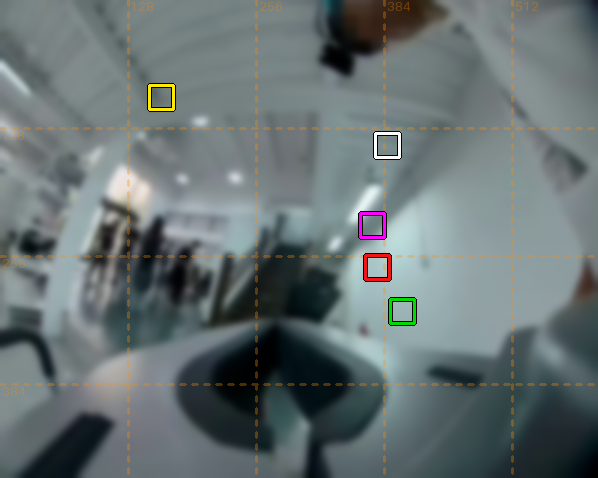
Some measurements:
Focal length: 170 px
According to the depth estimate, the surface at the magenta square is 3.41 meters from the camera.
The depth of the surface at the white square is 1.82 meters.
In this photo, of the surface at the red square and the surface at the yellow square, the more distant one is the surface at the red square.
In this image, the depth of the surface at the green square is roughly 1.99 meters.
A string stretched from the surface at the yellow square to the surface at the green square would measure 3.88 meters.
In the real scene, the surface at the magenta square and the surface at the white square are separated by 1.85 meters, point to point.
